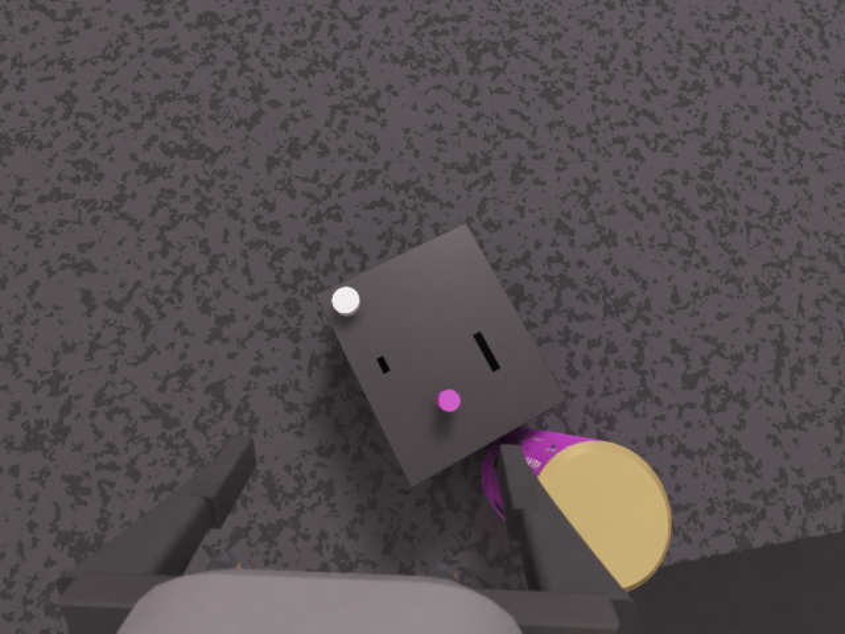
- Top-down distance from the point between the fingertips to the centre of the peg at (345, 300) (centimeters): 7.4 centimetres
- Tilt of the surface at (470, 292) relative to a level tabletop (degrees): 0°
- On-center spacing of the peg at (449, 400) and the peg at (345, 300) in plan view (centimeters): 7.8 centimetres
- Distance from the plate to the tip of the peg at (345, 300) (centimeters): 0.8 centimetres
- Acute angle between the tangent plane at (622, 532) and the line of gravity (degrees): 90°
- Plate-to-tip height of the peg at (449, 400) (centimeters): 1.7 centimetres
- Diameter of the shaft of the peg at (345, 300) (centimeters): 1.5 centimetres
